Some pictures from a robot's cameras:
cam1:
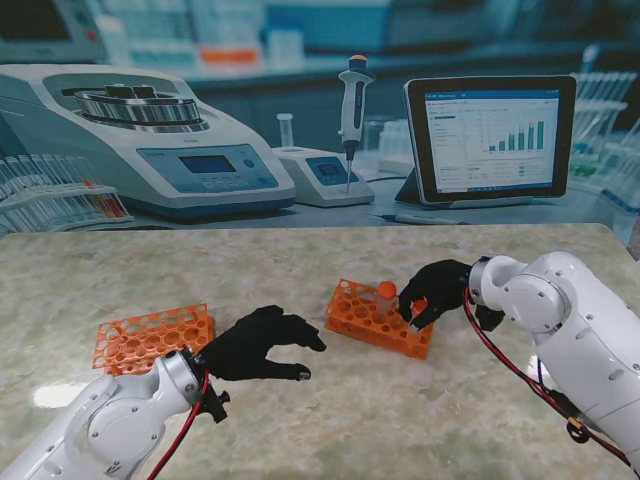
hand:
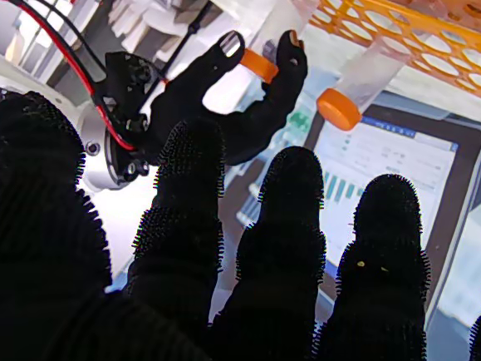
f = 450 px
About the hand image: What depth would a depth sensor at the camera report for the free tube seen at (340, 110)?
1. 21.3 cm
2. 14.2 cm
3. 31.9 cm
3
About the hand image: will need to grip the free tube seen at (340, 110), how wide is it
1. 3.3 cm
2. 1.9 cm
1
